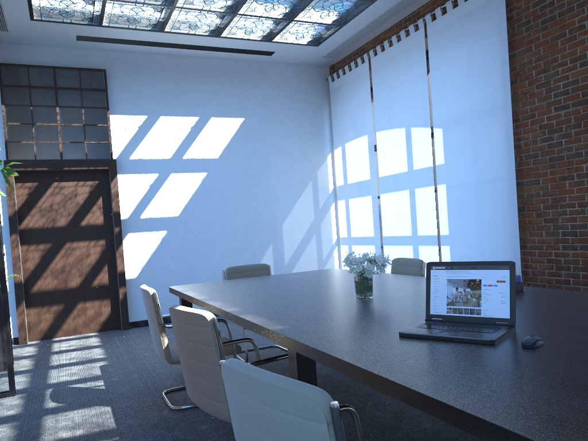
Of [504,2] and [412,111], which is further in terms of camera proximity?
[412,111]

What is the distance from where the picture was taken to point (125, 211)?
735 centimetres

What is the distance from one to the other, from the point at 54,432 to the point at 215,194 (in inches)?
191

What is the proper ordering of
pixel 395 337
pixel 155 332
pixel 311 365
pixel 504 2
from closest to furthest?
pixel 395 337 → pixel 311 365 → pixel 155 332 → pixel 504 2

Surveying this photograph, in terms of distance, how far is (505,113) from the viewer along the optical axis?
5.30 m

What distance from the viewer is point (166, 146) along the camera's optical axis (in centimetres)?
759

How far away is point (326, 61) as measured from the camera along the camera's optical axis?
8.46m

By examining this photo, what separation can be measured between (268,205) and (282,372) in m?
4.10

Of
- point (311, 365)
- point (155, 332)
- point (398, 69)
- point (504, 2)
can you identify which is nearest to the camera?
point (311, 365)

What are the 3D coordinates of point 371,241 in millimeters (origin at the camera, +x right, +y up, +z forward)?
(1184, -10, 7802)

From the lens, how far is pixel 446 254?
6.28 meters

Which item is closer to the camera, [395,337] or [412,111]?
[395,337]

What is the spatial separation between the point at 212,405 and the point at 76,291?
5282 mm

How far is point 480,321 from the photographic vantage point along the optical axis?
216 centimetres

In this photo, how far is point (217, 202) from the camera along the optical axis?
25.9 ft

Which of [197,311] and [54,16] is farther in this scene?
[54,16]

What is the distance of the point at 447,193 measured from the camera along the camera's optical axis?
6188 mm

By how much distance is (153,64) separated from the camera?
7.52 metres

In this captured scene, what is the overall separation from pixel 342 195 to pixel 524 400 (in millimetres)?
7286

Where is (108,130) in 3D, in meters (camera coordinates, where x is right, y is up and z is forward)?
(-2.62, 1.56, 7.19)

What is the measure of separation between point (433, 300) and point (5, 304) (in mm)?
3779

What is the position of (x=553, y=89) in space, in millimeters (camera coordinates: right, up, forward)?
(2474, 1441, 4856)

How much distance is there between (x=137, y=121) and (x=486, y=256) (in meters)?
5.13
